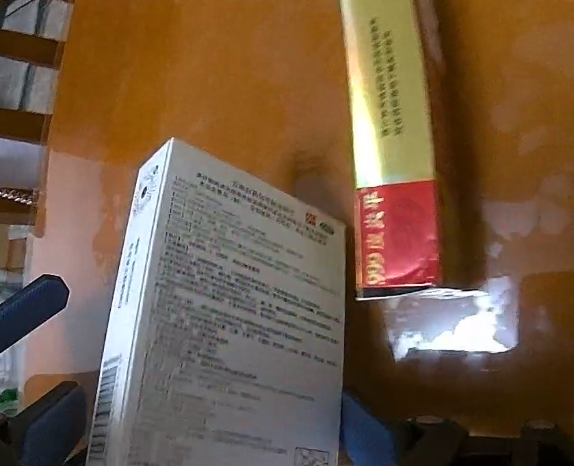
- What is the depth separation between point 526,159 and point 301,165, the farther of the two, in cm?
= 4.5
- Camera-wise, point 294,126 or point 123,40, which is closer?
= point 294,126
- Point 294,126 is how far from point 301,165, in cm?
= 1.6
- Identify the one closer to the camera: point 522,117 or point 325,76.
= point 522,117
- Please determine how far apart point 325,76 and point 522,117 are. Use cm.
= 7.6
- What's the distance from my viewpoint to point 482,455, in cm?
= 8.2
